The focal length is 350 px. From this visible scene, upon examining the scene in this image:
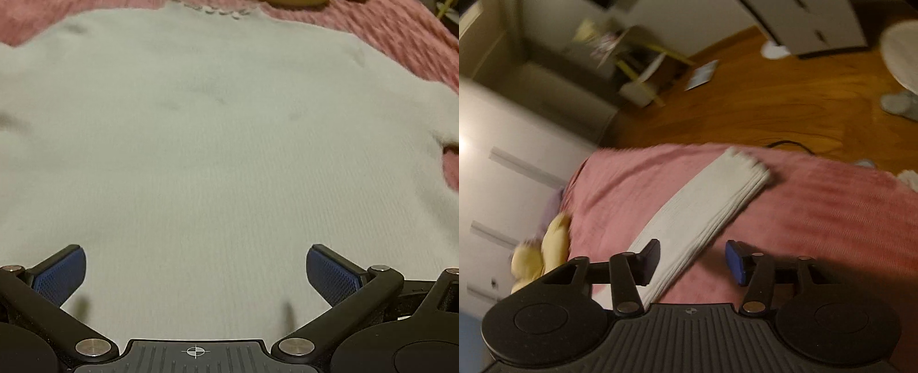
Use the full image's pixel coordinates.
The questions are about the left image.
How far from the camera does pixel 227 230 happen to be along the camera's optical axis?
0.212 metres

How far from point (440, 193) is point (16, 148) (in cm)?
34.1

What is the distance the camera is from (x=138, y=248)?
191 millimetres

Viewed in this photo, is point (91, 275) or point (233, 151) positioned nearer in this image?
point (91, 275)

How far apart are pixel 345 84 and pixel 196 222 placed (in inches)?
9.32

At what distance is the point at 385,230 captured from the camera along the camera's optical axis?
23.1cm

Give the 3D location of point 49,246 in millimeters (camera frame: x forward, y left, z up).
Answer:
(176, 101, -35)

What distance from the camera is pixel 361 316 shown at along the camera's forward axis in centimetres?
7.6

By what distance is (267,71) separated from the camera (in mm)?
335

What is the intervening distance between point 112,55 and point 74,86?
62 millimetres

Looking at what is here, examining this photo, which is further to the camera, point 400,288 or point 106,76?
point 106,76

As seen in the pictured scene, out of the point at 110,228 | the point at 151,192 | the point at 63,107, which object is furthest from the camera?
the point at 63,107

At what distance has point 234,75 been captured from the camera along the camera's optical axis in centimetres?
32.2

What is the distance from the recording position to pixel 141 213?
0.677 feet

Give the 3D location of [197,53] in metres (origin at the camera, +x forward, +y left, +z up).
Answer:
(0.339, 0.032, 0.138)

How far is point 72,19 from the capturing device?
0.342m

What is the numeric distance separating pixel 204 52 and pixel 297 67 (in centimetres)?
10.0
